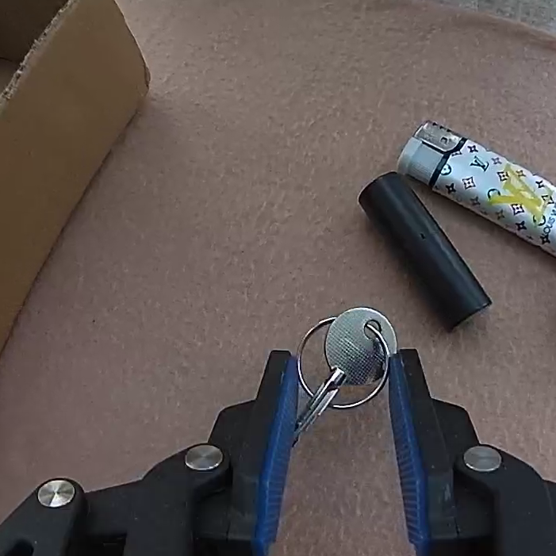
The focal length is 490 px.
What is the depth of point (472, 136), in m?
0.175
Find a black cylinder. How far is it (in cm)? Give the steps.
Location: (389, 201)
Opposite edges: (374, 179), (470, 315)
Span in the image = √((470 − 374)² + (315 − 179)²) = 166 px
Real span ≈ 5.1 cm
Distance from the camera = focal length × real span ÷ span in the image = 490 × 5.1 ÷ 166 = 15.1 cm
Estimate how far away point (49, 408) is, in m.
0.141
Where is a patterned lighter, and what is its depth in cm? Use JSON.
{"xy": [460, 169], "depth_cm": 15.8}
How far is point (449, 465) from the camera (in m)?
0.077
